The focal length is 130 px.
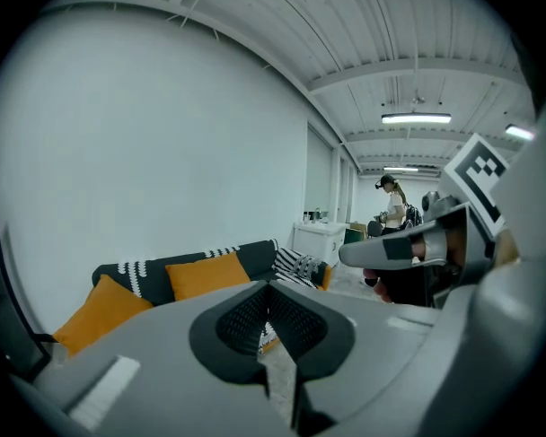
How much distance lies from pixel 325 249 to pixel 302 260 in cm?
46.8

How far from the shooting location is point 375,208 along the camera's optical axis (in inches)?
168.15

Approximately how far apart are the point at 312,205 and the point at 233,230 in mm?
1754

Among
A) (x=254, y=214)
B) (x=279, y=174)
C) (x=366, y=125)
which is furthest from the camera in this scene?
(x=366, y=125)

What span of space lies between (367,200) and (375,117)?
10.501ft

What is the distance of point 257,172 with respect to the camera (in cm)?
127.3

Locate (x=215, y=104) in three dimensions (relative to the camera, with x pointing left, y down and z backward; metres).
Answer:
(0.471, -0.936, -0.861)

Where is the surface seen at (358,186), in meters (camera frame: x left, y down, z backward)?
(-3.349, -1.267, -4.711)

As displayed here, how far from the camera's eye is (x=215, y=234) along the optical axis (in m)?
1.025

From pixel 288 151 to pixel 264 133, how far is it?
421 millimetres

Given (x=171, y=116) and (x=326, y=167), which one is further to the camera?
(x=326, y=167)

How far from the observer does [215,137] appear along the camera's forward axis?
93.0cm

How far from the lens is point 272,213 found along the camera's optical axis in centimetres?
148.3

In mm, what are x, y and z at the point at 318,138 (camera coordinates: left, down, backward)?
(-941, -1659, -2494)

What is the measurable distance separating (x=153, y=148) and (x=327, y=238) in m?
1.807

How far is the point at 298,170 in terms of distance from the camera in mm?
1771

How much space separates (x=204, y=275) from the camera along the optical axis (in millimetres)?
763

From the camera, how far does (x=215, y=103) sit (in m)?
0.863

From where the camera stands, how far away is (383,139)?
2.366m

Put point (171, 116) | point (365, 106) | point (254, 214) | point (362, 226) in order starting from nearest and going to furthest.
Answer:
point (171, 116), point (254, 214), point (365, 106), point (362, 226)

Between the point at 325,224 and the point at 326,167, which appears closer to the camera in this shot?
the point at 325,224

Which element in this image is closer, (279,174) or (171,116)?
(171,116)

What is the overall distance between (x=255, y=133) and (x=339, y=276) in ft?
7.708
